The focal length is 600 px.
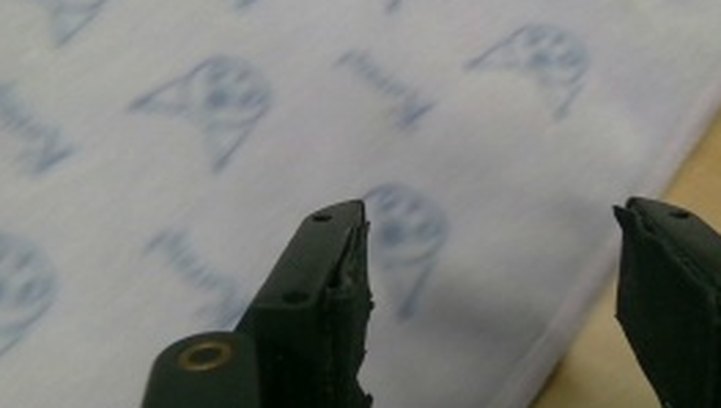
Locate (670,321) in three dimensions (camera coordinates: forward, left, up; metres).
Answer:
(0.077, -0.043, -0.016)

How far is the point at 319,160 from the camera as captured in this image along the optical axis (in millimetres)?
152

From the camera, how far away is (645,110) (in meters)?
0.15

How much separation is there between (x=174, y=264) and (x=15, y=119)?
0.06 meters

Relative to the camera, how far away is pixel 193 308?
0.13 m

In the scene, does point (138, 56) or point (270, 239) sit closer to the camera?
point (270, 239)

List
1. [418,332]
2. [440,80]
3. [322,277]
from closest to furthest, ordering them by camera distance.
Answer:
[322,277]
[418,332]
[440,80]

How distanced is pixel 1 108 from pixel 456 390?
0.13 meters

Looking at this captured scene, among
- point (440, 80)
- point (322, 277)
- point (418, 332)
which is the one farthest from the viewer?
point (440, 80)

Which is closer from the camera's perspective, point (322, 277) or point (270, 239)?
point (322, 277)

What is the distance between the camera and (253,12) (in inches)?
6.83

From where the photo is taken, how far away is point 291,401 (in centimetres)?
7.3

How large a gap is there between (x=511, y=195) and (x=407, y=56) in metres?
0.05

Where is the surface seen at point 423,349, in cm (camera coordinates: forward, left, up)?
(13.3, -1.4, -3.3)

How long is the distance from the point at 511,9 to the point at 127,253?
0.12 meters

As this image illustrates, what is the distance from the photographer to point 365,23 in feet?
0.55

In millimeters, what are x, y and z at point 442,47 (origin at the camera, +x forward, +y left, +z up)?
(161, -23, 43)

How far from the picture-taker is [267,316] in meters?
0.07

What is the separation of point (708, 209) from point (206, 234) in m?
0.12

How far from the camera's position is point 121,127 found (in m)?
0.16

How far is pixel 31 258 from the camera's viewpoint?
0.15 m

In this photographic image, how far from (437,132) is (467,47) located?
28 millimetres
